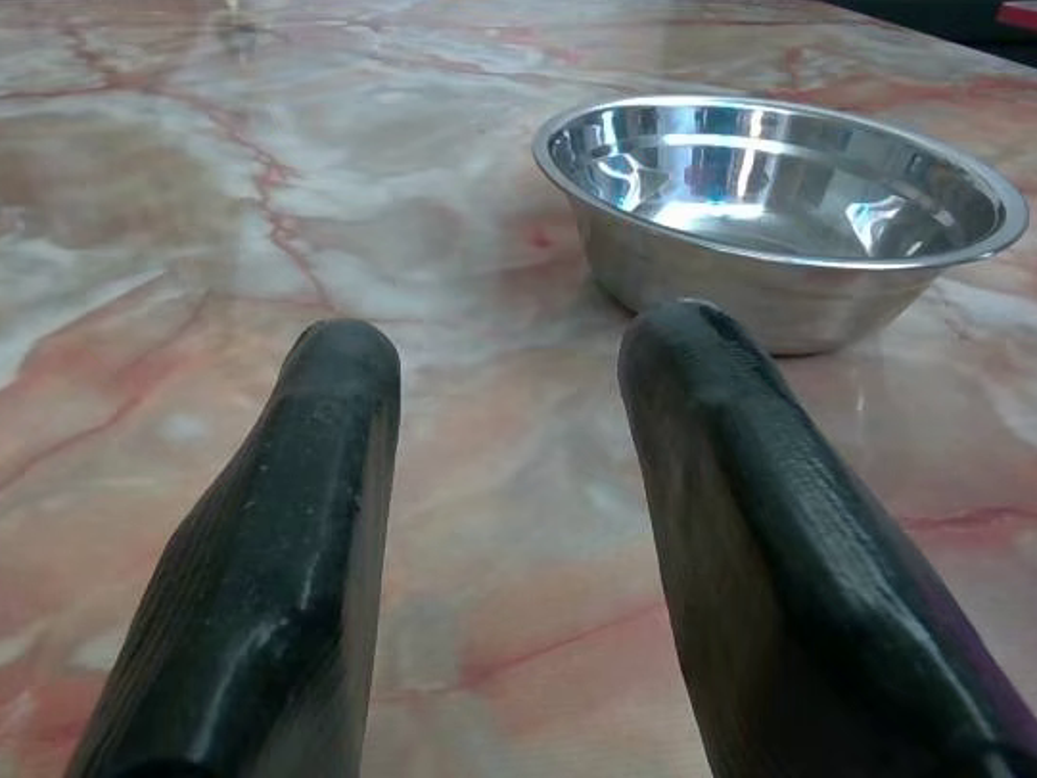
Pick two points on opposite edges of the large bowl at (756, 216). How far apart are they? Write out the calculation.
Real size ≈ 12.6 cm
Edges: (533, 148), (938, 272)
Size in the image = sqrt((938 - 533)^2 + (272 - 148)^2) = 424 px
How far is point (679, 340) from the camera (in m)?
0.093
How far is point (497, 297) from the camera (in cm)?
27.6
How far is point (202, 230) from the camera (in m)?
0.320
